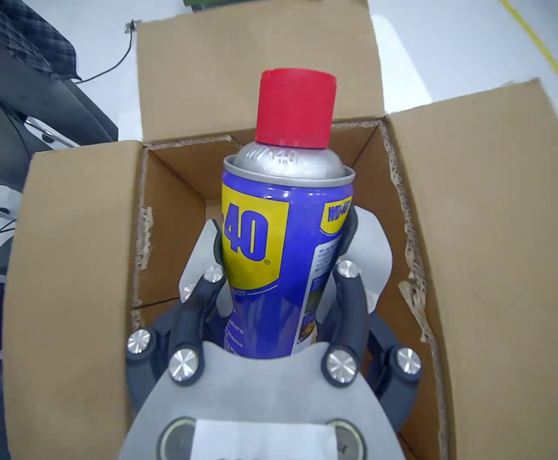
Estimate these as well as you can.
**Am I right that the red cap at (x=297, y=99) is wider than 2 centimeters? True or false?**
true

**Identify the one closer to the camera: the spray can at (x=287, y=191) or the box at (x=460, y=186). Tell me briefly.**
The spray can, by the look of it.

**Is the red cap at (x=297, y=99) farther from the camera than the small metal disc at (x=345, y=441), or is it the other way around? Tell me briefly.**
The red cap is the more distant one.

